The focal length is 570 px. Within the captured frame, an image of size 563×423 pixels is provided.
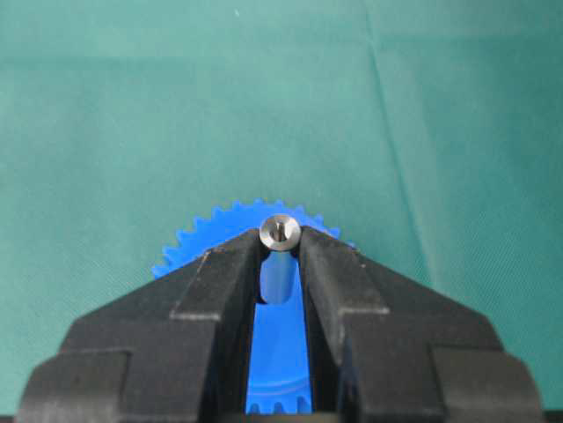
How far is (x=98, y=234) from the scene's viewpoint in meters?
0.229

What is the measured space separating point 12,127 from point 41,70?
0.110 ft

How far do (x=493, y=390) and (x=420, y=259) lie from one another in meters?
0.161

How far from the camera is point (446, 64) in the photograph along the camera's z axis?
11.01 inches

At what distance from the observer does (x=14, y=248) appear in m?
0.225

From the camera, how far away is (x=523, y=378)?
0.242 feet

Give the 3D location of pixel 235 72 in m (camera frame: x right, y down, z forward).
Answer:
(-0.020, -0.070, 0.272)

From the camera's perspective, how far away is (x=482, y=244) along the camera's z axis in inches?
9.21

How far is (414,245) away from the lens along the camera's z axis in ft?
0.763

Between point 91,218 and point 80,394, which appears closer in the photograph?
point 80,394

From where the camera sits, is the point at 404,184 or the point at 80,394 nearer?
the point at 80,394

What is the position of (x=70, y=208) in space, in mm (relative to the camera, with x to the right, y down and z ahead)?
(-85, -5, 234)

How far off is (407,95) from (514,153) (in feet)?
0.180

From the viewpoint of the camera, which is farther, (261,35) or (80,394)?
(261,35)

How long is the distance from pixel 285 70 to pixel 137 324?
0.690 ft

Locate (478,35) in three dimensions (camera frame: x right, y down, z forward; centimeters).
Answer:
(10.1, -9.3, 28.9)

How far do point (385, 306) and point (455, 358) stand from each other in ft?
0.053

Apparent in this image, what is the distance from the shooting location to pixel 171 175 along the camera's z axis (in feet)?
0.799

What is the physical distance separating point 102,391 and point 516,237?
0.205 meters

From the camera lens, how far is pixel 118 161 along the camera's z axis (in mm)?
246

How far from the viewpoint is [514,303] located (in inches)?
8.74
